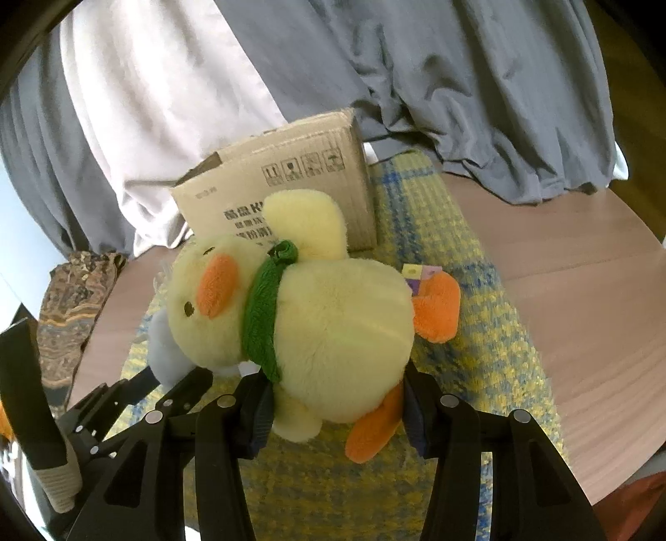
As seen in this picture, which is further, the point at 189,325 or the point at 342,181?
the point at 342,181

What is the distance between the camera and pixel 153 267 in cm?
47.5

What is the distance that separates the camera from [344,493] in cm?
13.8

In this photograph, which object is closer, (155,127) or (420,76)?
(420,76)

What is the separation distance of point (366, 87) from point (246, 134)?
246mm

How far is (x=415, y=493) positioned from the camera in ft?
0.413

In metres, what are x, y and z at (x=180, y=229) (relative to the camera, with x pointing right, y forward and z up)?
(-0.347, 0.486, 0.126)

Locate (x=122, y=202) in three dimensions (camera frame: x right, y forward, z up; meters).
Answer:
(-0.467, 0.392, 0.182)

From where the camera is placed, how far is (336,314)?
82 millimetres

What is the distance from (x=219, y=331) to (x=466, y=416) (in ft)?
0.283

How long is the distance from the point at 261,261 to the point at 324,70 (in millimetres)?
412

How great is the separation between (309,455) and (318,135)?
0.880 feet

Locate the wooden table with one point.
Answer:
(583, 312)

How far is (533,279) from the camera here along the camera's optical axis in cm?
21.7

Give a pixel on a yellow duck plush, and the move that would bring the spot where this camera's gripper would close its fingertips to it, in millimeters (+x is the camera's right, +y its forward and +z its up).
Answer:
[325,321], offset (-5, -48, 25)

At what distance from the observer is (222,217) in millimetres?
280

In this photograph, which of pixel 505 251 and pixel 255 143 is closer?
pixel 505 251

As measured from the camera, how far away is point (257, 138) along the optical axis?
1.090 feet

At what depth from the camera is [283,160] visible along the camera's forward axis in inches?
8.79
